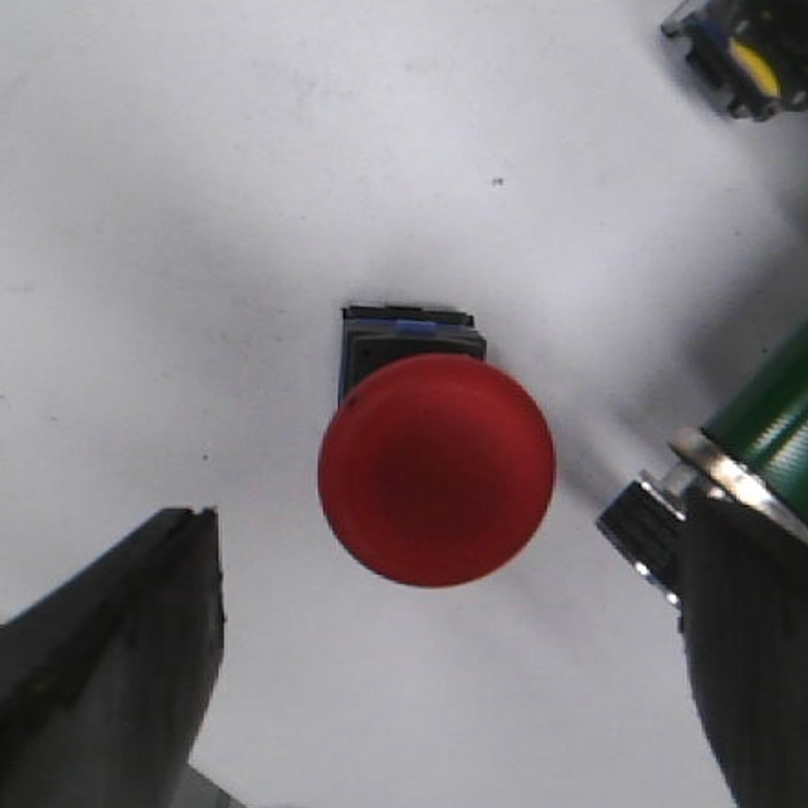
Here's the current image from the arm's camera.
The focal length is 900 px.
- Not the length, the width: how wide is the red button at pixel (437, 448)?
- For the red button at pixel (437, 448), the width is 3.8 centimeters.
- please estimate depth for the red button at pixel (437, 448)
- The camera is separated from the red button at pixel (437, 448) by 14.4 centimeters.
